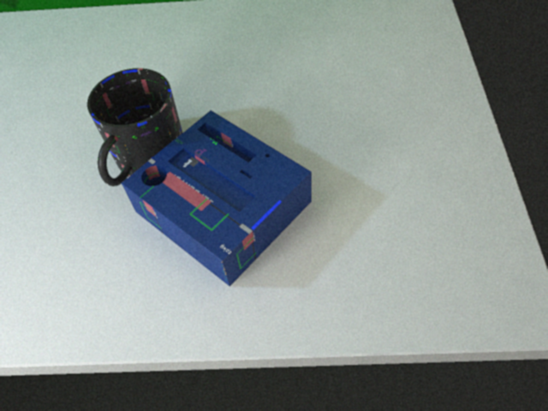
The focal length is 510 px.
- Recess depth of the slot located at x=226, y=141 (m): 0.016
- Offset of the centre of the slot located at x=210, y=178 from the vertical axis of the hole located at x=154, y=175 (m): 0.063
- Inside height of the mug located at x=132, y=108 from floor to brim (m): 0.090
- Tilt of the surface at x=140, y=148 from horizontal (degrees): 89
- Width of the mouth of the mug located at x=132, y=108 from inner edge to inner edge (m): 0.089
